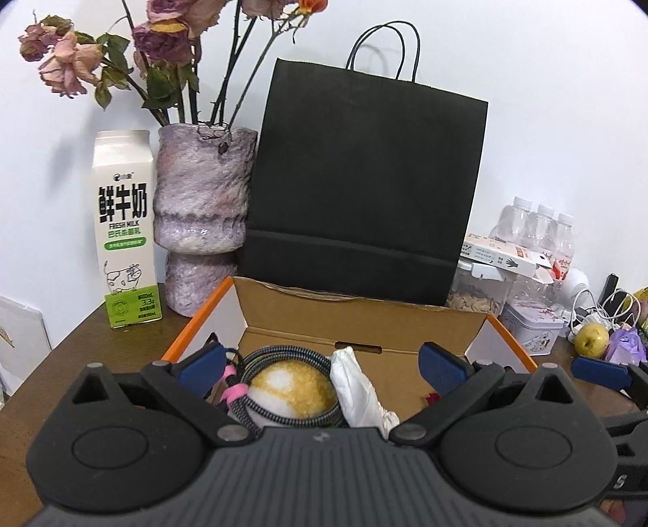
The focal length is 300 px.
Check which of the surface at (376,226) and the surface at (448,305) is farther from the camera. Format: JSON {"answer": "surface at (448,305)"}
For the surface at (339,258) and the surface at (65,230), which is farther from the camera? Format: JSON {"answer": "surface at (65,230)"}
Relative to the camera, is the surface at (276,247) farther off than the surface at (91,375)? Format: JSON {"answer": true}
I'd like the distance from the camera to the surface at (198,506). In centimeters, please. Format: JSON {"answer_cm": 3.6}
